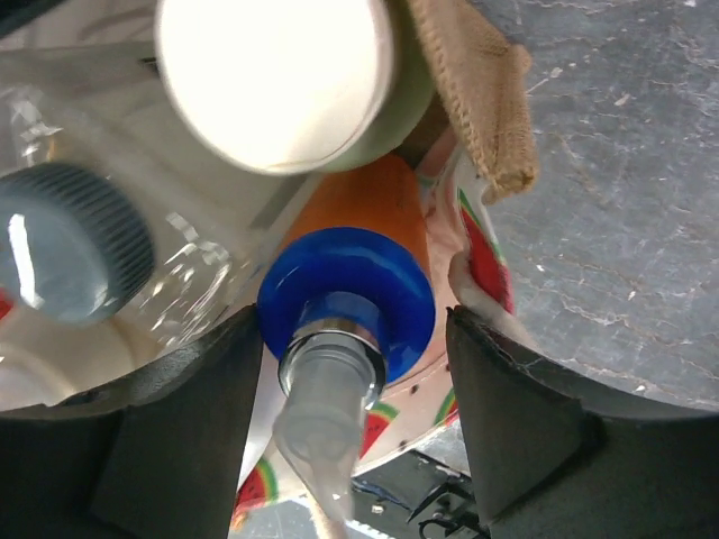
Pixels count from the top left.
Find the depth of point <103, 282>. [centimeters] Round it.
10 cm
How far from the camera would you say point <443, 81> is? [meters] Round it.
0.09 m
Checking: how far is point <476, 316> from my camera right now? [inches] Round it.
5 in
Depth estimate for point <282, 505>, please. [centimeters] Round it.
42 cm
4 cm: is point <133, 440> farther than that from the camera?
Yes
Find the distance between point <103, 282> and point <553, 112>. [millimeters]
221 mm
